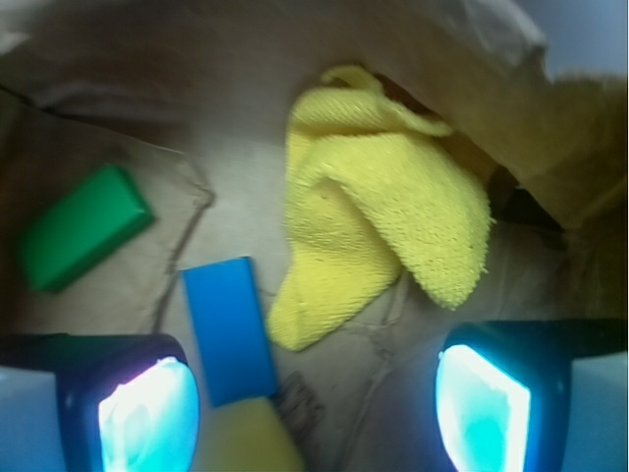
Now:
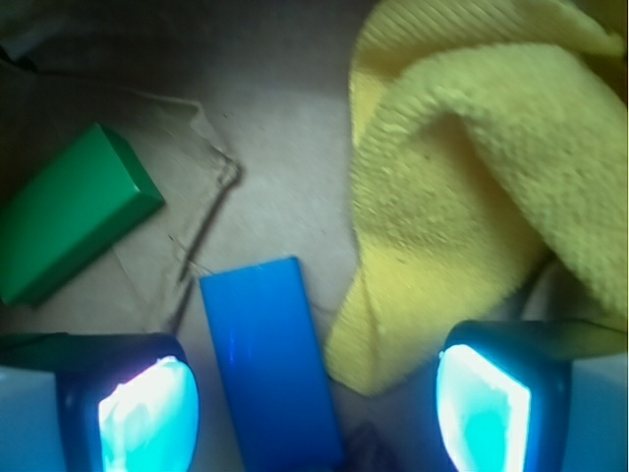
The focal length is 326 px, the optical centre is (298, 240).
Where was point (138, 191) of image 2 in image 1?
[137, 211]
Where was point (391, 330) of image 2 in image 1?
[311, 306]
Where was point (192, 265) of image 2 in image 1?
[177, 261]
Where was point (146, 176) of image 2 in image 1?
[144, 198]
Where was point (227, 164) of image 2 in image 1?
[202, 192]
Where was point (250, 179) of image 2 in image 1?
[219, 202]
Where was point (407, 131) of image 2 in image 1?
[308, 184]
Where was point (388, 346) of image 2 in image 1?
[309, 317]
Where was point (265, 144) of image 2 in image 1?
[230, 177]
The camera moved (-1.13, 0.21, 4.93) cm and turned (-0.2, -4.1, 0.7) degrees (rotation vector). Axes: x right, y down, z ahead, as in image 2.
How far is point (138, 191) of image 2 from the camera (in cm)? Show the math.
In image 1: (137, 211)
Lens distortion: small
Without the rotation = (137, 211) rotated by (0.2, 4.1, -0.7) degrees = (165, 213)
Parallax in x = 165 - 138 = 27 px
Pixels from centre = 165 - 298 = -133 px
Depth = (focal length · move right - pixels from centre · move ahead) / parallax = (326 · (-1.13) - (-133) · 4.93) / 27 = (-368.38 - (-655.69)) / 27 = 287.31 / 27 = 10.6 cm
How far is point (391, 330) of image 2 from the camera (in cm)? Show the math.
In image 1: (311, 306)
Lens distortion: small
Without the rotation = (311, 306) rotated by (0.2, 4.1, -0.7) degrees = (335, 305)
Parallax in x = 335 - 391 = -56 px
Pixels from centre = 335 - 298 = 37 px
Depth = (focal length · move right - pixels from centre · move ahead) / parallax = (326 · (-1.13) - 37 · 4.93) / (-56) = (-368.38 - 182.41) / (-56) = -550.79 / (-56) = 9.8 cm
